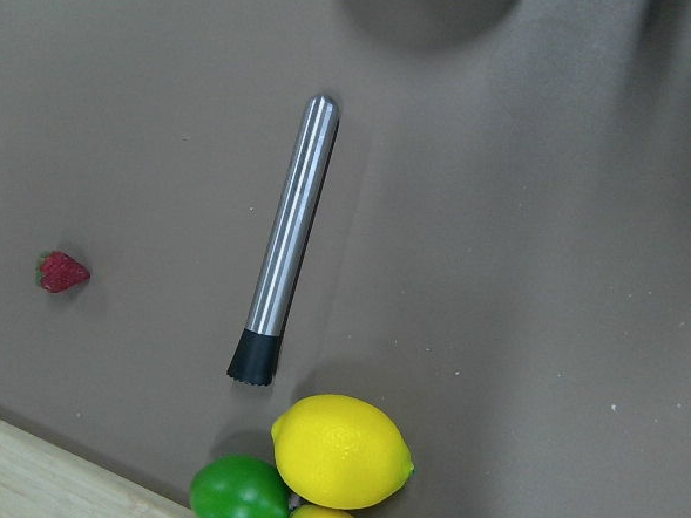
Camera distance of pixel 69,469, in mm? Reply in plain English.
About 417 mm.
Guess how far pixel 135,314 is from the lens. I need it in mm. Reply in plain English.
Roughly 426 mm.
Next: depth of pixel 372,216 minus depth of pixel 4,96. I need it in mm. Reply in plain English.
My estimate is -90 mm.
